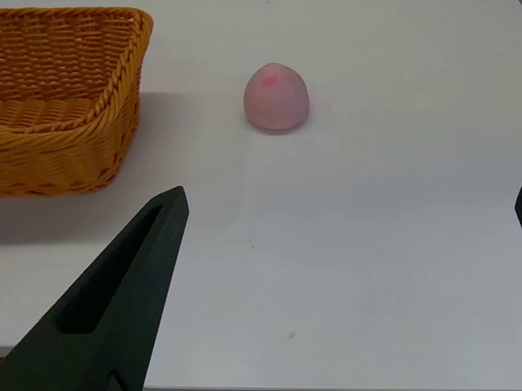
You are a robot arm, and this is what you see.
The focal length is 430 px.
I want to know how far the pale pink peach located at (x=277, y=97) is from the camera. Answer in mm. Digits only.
382

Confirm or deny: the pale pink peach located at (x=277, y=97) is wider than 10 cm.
No.

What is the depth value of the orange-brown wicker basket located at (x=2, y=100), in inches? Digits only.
17.3

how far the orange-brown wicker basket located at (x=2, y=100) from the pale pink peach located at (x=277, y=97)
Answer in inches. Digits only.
11.6

